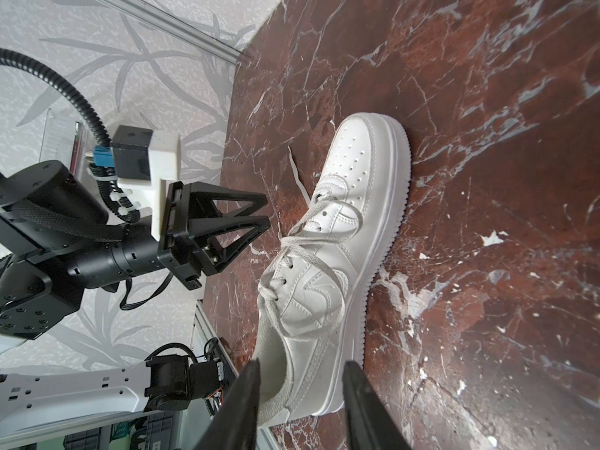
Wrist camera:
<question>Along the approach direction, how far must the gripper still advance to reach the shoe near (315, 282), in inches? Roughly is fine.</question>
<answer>Around 4 in.</answer>
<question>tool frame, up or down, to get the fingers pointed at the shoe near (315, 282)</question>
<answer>Down.</answer>
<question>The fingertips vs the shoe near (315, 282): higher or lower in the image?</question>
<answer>Lower.</answer>
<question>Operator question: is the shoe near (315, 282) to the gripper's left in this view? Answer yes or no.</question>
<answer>No.</answer>
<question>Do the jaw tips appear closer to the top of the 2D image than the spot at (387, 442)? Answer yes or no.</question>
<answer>Yes.</answer>
